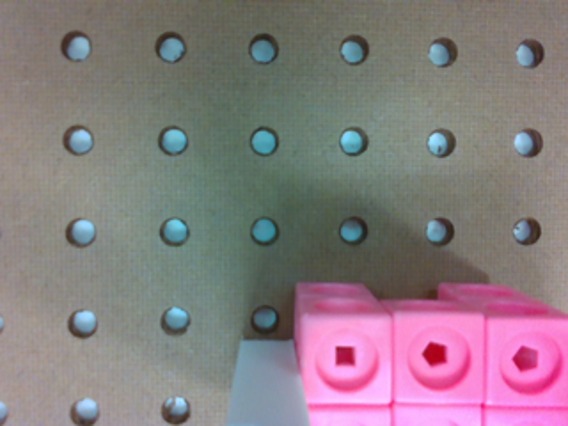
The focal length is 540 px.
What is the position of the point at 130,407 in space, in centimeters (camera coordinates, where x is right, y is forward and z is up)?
(-4.4, 15.5, -5.5)

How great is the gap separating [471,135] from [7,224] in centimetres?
13.2

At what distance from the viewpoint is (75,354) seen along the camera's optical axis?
0.15m

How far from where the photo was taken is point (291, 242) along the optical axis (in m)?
0.15

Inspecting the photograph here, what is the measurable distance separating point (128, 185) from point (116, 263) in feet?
0.07

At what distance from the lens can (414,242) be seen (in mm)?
157

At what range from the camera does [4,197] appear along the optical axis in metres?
0.15

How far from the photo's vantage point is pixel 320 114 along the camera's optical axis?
0.15 m

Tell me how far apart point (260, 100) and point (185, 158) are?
0.03 meters

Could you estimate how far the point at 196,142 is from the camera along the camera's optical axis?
15.2 centimetres

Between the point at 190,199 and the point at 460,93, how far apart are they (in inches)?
3.24

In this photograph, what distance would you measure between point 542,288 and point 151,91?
0.411 feet

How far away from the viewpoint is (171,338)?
0.15m

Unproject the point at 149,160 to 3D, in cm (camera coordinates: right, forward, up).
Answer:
(-3.8, 15.2, 1.4)

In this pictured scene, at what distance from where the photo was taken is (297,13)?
0.500ft

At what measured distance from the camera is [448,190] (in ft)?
0.52

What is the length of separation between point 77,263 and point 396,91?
0.333 feet

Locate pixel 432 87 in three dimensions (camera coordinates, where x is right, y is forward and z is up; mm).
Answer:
(42, 155, 35)
